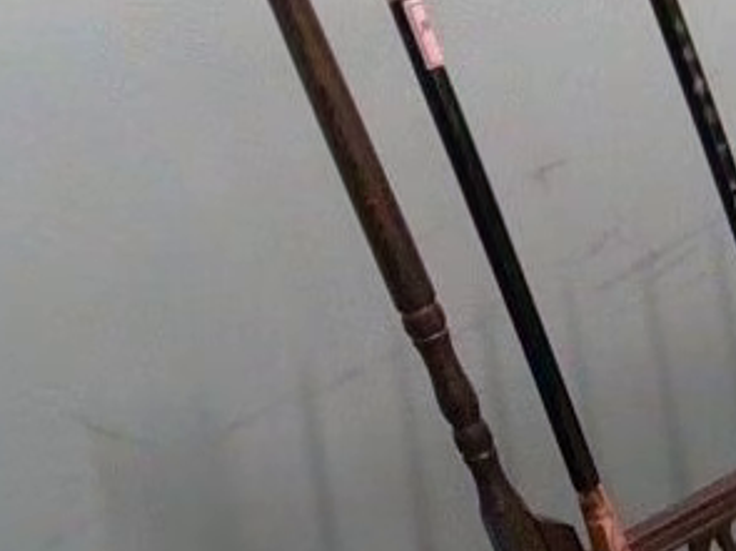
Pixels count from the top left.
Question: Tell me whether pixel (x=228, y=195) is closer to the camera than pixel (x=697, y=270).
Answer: yes

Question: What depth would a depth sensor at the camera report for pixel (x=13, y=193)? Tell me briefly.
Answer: Relative to the camera, pixel (x=13, y=193) sits at a depth of 13.9 inches.

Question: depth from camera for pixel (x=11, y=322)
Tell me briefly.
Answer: From where the picture was taken, pixel (x=11, y=322) is about 13.9 inches away.

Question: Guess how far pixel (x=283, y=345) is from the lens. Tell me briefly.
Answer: In this image, the depth of pixel (x=283, y=345) is roughly 15.1 inches.

